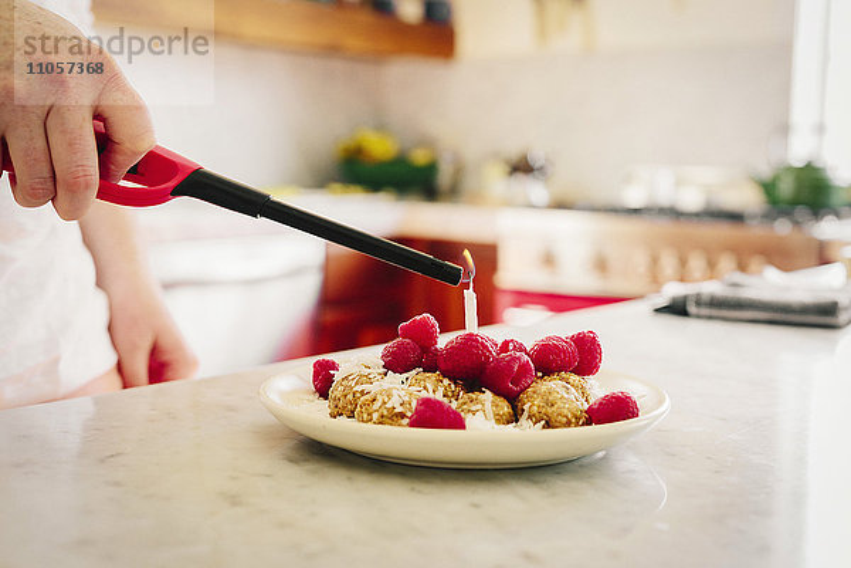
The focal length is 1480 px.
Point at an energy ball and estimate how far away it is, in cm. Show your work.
Location: (552, 405)
Edge pixels: (516, 398), (585, 411)
Apparent size = √((585 − 516)² + (411 − 398)²) = 70 px
True size ≈ 3.4 cm
Distance from the camera = focal length × true size / apparent size = 1480 × 3.4 / 70 = 71.9 cm
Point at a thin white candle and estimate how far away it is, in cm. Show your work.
Location: (470, 298)
Edge pixels: (468, 250), (473, 332)
Apparent size = √((473 − 468)² + (332 − 250)²) = 82 px
True size ≈ 4.4 cm
Distance from the camera = focal length × true size / apparent size = 1480 × 4.4 / 82 = 79.4 cm
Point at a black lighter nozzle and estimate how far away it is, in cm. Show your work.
Location: (311, 223)
Edge pixels: (183, 181), (461, 277)
Apparent size = √((461 − 183)² + (277 − 181)²) = 294 px
True size ≈ 15.3 cm
Distance from the camera = focal length × true size / apparent size = 1480 × 15.3 / 294 = 77.0 cm
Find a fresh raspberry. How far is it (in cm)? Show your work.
Location: (465, 357)
Edge pixels: (440, 369), (494, 342)
Apparent size = √((494 − 440)² + (369 − 342)²) = 60 px
True size ≈ 3.0 cm
Distance from the camera = focal length × true size / apparent size = 1480 × 3.0 / 60 = 74.0 cm
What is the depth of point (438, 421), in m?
0.698
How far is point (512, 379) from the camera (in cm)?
73.5
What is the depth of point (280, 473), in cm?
71.7
